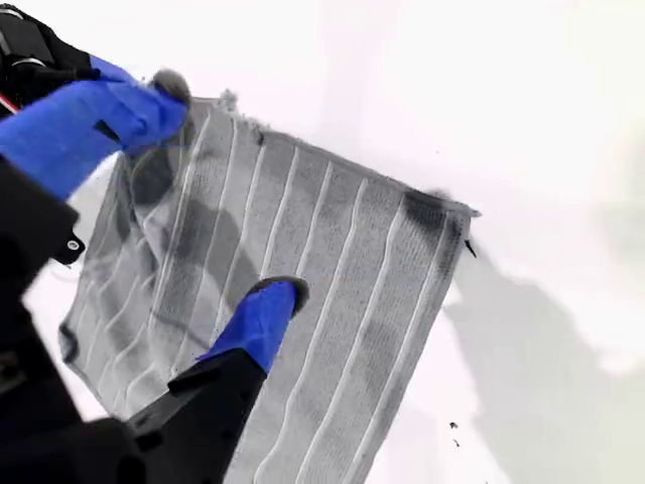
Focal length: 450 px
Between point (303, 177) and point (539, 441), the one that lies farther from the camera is point (303, 177).
